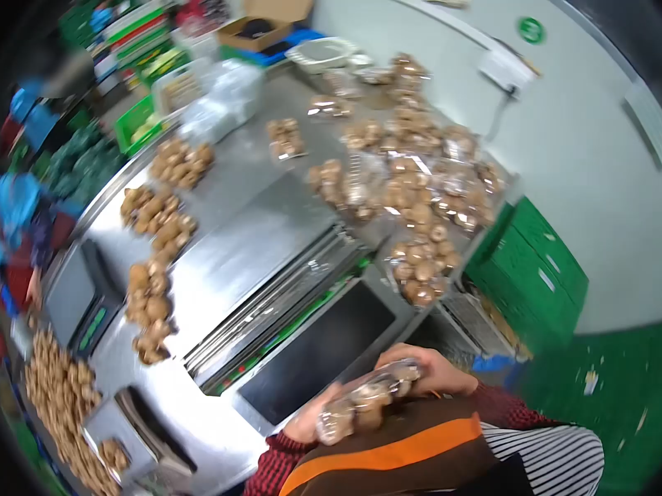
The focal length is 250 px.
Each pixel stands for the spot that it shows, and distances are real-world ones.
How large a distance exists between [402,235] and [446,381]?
464 mm

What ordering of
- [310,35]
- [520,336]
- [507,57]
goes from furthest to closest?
1. [310,35]
2. [520,336]
3. [507,57]

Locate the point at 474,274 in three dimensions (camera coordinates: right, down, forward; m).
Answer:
(0.570, 0.110, 0.891)

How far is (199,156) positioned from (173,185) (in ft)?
0.430

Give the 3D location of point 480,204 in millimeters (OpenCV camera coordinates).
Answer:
(473, -135, 695)

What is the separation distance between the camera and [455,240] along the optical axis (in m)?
0.699

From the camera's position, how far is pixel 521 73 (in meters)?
0.491

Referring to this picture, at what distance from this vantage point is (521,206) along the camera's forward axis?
81.9cm

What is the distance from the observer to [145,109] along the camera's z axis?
1759mm

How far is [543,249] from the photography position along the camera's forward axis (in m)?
0.776

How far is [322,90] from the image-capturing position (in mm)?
905

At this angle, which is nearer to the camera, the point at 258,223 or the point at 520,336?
the point at 258,223

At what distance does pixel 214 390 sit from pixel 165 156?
0.744 m

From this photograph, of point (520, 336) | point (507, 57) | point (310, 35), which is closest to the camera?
point (507, 57)

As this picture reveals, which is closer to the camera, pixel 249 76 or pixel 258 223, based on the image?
pixel 258 223

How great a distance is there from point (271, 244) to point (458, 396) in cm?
46.4

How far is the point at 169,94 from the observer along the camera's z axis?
49.22 inches

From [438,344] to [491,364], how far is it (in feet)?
1.395

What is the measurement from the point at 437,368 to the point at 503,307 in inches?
30.71

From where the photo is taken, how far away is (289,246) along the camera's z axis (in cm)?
53.7

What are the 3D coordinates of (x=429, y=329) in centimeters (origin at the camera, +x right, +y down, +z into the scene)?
(60.0, 50.6, 142.0)

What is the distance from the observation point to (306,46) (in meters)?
0.860

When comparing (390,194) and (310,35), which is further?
(310,35)
